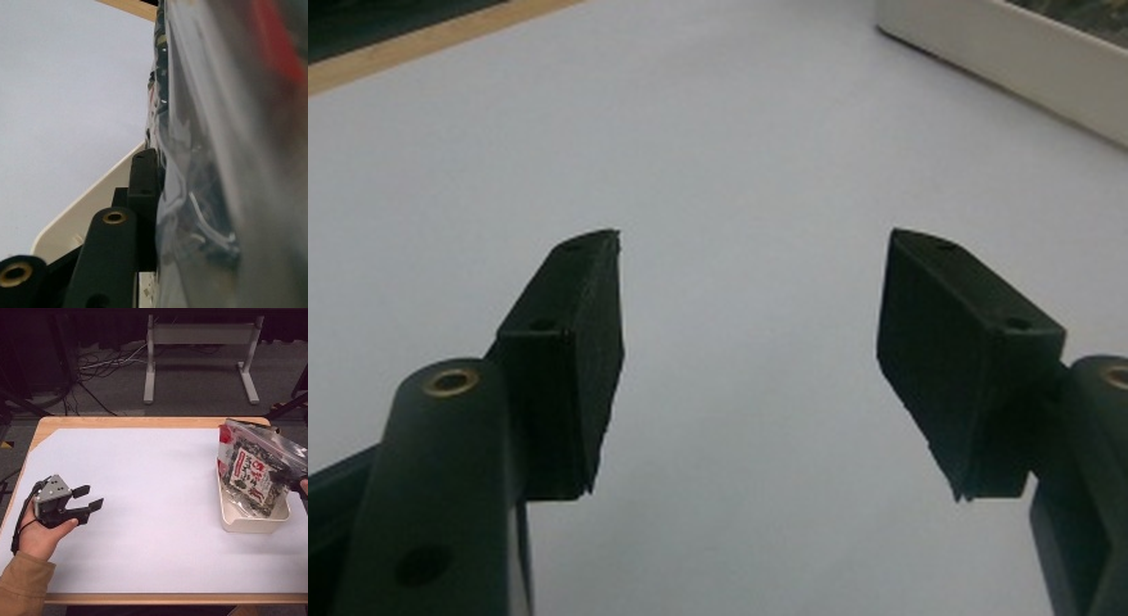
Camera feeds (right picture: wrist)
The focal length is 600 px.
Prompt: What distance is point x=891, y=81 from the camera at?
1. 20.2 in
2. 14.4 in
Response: 2.

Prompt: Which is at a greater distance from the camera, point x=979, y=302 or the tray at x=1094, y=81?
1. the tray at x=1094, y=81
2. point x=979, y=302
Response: 1.

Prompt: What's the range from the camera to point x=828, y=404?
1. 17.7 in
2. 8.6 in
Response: 2.

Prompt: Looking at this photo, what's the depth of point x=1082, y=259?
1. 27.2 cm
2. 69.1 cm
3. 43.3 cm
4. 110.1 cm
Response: 1.

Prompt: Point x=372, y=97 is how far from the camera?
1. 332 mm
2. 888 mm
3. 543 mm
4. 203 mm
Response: 1.

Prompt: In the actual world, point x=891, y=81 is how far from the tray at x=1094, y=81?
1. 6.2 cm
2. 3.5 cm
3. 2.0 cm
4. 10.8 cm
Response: 4.

